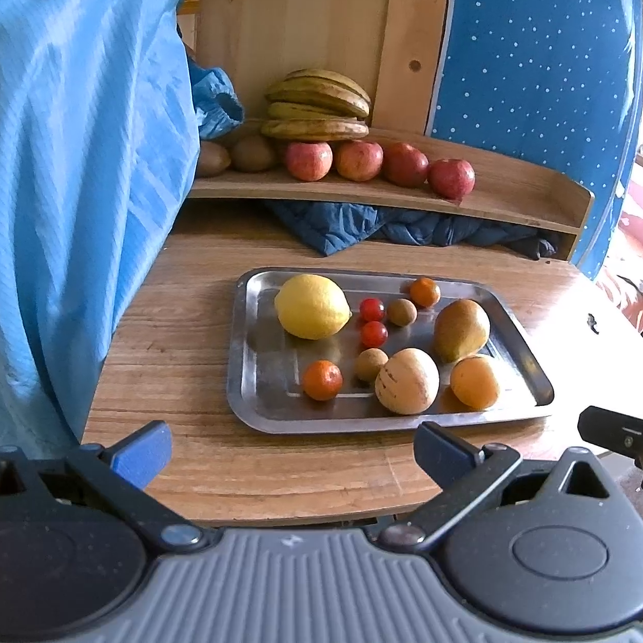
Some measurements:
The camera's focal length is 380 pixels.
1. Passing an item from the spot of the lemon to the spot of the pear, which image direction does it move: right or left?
right
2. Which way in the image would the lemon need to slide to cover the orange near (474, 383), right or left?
right
